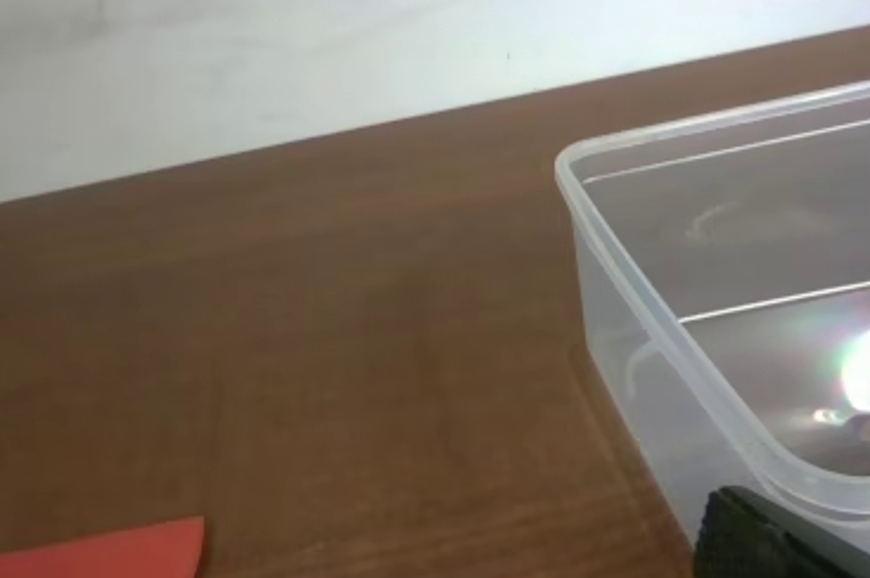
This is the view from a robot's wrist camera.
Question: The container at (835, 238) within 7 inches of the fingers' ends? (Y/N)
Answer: N

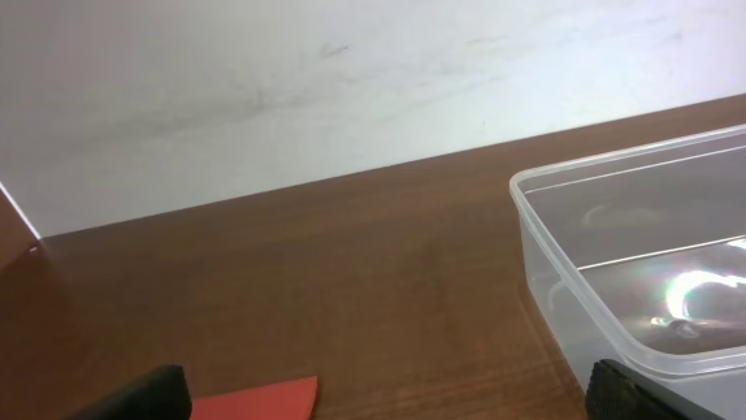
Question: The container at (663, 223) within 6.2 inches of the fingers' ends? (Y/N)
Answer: N

